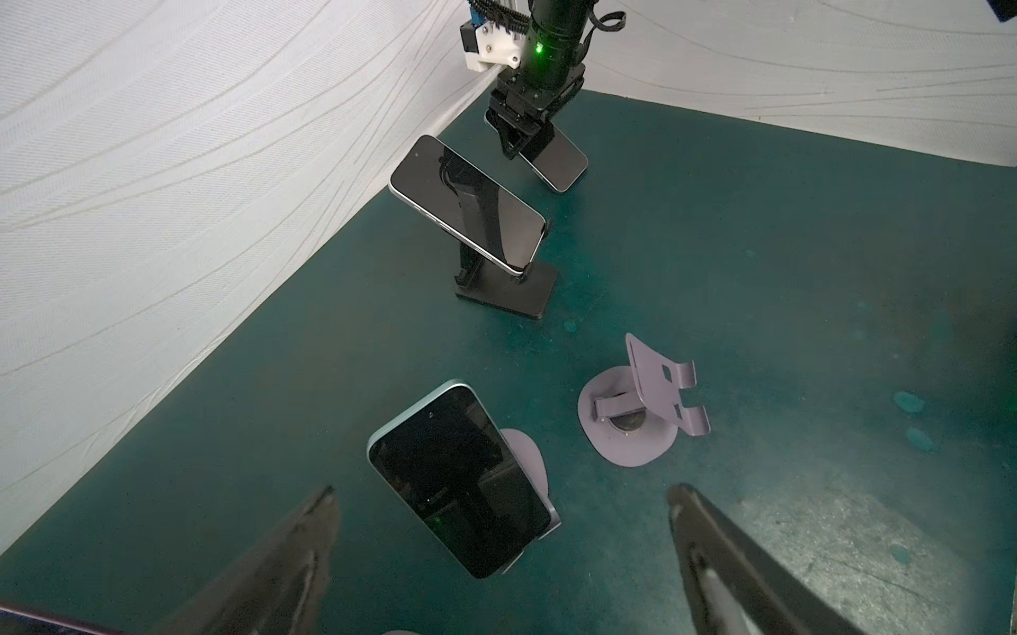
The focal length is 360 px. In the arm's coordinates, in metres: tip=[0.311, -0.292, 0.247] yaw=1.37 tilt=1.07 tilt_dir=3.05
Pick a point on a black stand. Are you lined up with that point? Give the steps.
Black stand: at (485, 283)
Where the gripper would land if lowered vertically: (556, 544)
Error right in the picture ~ -0.062 m
Error up in the picture ~ 0.251 m
Picture right, in the arm's axes = (cos(yaw), sin(yaw)) = (cos(1.37), sin(1.37)) = (0.199, 0.980)
Picture up, in the arm's axes = (-sin(yaw), cos(yaw)) = (-0.980, 0.199)
Move = error right * picture right + error up * picture up = -0.062 * (0.199, 0.980) + 0.251 * (-0.980, 0.199) = (-0.258, -0.011) m
Target = tip + move = (0.311, -0.292) + (-0.258, -0.011) = (0.053, -0.303) m
Length of the move = sqrt((-0.258)**2 + (-0.011)**2) = 0.258 m
Lined up (within 0.02 m)? 0.258 >= 0.02, so no
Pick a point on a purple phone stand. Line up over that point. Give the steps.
Purple phone stand: at (626, 437)
Where the gripper would land if lowered vertically: (556, 544)
Error right in the picture ~ 0.069 m
Error up in the picture ~ 0.074 m
Picture right, in the arm's axes = (cos(yaw), sin(yaw)) = (cos(1.37), sin(1.37)) = (0.199, 0.980)
Picture up, in the arm's axes = (-sin(yaw), cos(yaw)) = (-0.980, 0.199)
Move = error right * picture right + error up * picture up = 0.069 * (0.199, 0.980) + 0.074 * (-0.980, 0.199) = (-0.059, 0.082) m
Target = tip + move = (0.311, -0.292) + (-0.059, 0.082) = (0.252, -0.210) m
Length of the move = sqrt((-0.059)**2 + 0.082**2) = 0.101 m
Lined up already (within 0.02 m)? 0.101 >= 0.02, so no
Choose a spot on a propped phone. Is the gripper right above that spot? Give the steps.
Propped phone: at (439, 453)
Where the gripper would land if lowered vertically: (556, 544)
Error right in the picture ~ -0.061 m
Error up in the picture ~ 0.042 m
Picture right, in the arm's axes = (cos(yaw), sin(yaw)) = (cos(1.37), sin(1.37)) = (0.199, 0.980)
Picture up, in the arm's axes = (-sin(yaw), cos(yaw)) = (-0.980, 0.199)
Move = error right * picture right + error up * picture up = -0.061 * (0.199, 0.980) + 0.042 * (-0.980, 0.199) = (-0.053, -0.051) m
Target = tip + move = (0.311, -0.292) + (-0.053, -0.051) = (0.258, -0.343) m
Length of the move = sqrt((-0.053)**2 + (-0.051)**2) = 0.074 m
Lined up (within 0.02 m)? 0.074 >= 0.02, so no
